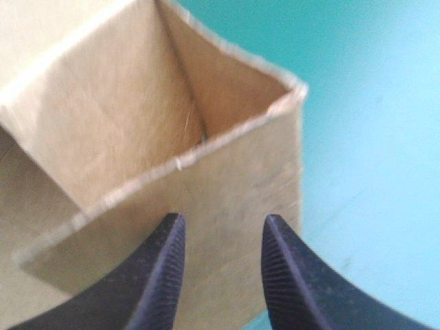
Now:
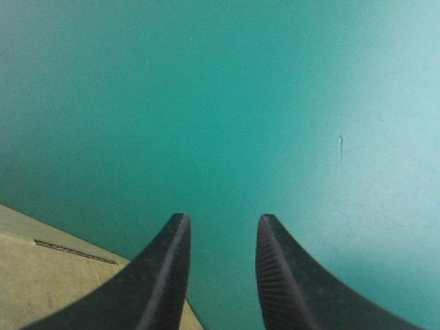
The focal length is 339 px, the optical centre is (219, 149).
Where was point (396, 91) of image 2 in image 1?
[420, 73]
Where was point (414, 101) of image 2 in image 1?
[432, 81]
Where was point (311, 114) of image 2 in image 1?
[354, 82]
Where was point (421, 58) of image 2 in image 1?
[438, 55]
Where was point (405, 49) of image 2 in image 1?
[427, 49]
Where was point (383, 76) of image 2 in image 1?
[410, 63]
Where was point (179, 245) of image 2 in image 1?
on the gripper
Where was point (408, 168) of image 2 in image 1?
[427, 121]
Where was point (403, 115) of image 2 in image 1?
[425, 89]
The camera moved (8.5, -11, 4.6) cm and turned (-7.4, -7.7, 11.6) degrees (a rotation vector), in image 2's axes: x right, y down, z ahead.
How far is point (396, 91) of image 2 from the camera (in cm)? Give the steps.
In image 1: (420, 73)
Lens distortion: small
With the camera's turn undone = (420, 73) rotated by (7.4, 7.7, -11.6) degrees = (471, -35)
Shift in y = -35 - 91 = -126 px
Pixels from centre = -35 - 149 = -184 px
Depth = (focal length · move down - pixels from centre · move ahead) / shift = (339 · (-11) - (-184) · 4.6) / (-126) = (-3729 - (-846.4)) / (-126) = -2882.6 / (-126) = 22.9 cm
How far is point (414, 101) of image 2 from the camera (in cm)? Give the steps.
In image 1: (432, 81)
Lens distortion: small
With the camera's turn undone = (432, 81) rotated by (7.4, 7.7, -11.6) degrees = (488, -29)
Shift in y = -29 - 101 = -130 px
Pixels from centre = -29 - 149 = -178 px
Depth = (focal length · move down - pixels from centre · move ahead) / shift = (339 · (-11) - (-178) · 4.6) / (-130) = (-3729 - (-818.8)) / (-130) = -2910.2 / (-130) = 22.4 cm
